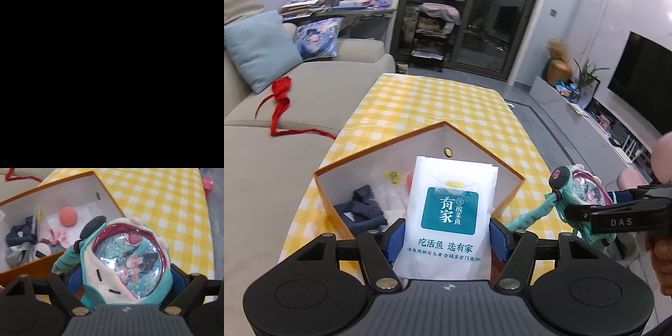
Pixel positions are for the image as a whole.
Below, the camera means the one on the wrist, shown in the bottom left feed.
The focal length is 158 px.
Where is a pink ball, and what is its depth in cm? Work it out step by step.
Pixel: (68, 216)
Opposite edges: (68, 206), (68, 226)
Apparent span = 226 - 206 = 20 px
Actual span ≈ 5.4 cm
Depth = focal length × actual span / apparent span = 158 × 5.4 / 20 = 42.7 cm
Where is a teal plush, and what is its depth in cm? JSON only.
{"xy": [127, 265], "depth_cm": 13.0}
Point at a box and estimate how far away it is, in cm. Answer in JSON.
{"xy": [107, 195], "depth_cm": 35.8}
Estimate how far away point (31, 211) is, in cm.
38.4
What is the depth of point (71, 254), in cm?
14.8
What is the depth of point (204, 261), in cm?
38.3
